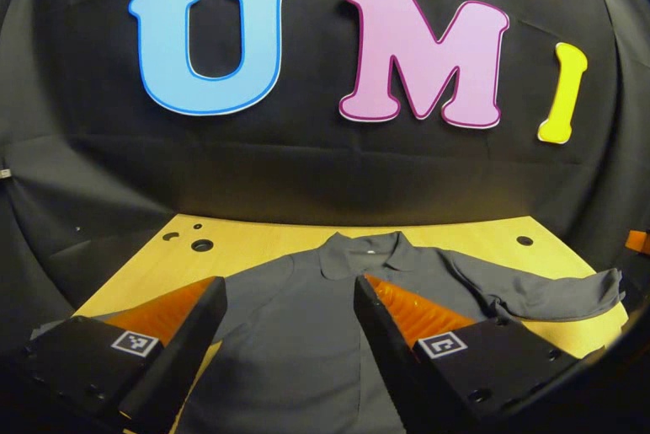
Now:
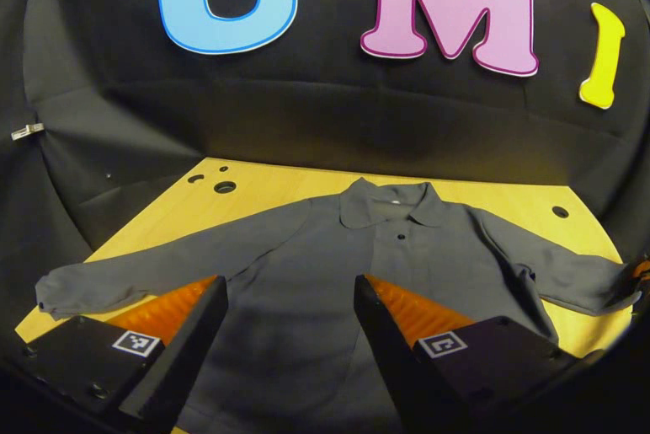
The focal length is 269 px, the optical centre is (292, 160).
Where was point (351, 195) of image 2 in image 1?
[329, 249]
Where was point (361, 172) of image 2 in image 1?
[335, 225]
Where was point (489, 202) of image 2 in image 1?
[457, 242]
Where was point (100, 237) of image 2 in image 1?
[79, 289]
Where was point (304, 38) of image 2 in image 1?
[285, 101]
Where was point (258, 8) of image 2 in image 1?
[241, 69]
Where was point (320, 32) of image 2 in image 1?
[300, 95]
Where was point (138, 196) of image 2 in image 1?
[109, 251]
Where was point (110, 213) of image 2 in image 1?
[82, 267]
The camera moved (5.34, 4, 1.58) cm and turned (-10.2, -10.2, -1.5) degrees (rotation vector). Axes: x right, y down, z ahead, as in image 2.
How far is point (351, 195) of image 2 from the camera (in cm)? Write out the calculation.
Match in image 1: (329, 249)
Lens distortion: too large to triangulate
Estimated depth ≈ 55.7 cm
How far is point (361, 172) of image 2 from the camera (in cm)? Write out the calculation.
Match in image 1: (335, 225)
Lens distortion: too large to triangulate
Estimated depth ≈ 63.2 cm
